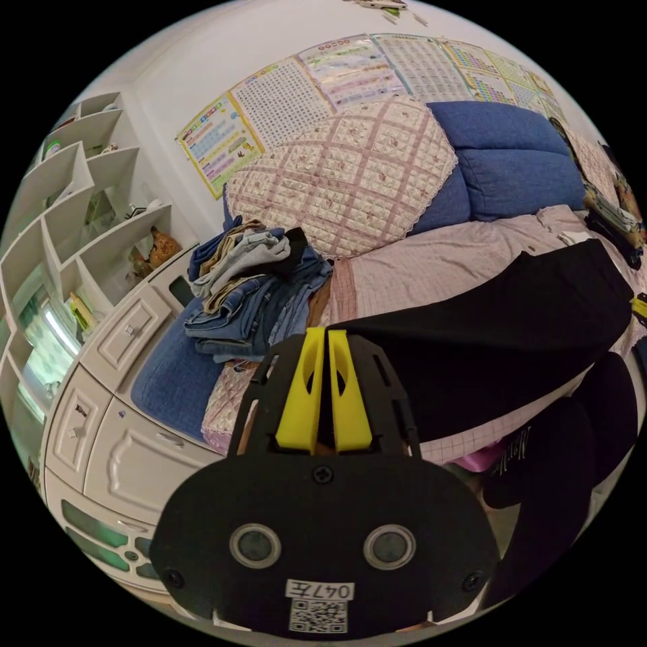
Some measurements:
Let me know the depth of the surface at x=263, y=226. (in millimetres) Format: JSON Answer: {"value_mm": 721}
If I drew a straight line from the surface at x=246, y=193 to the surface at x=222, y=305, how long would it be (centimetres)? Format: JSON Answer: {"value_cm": 83.1}
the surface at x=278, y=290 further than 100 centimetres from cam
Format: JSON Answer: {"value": false}
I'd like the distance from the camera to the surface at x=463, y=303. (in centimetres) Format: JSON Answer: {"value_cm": 48.8}
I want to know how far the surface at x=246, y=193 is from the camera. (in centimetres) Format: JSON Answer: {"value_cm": 86.9}
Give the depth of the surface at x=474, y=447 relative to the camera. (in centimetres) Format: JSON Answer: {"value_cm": 27.6}
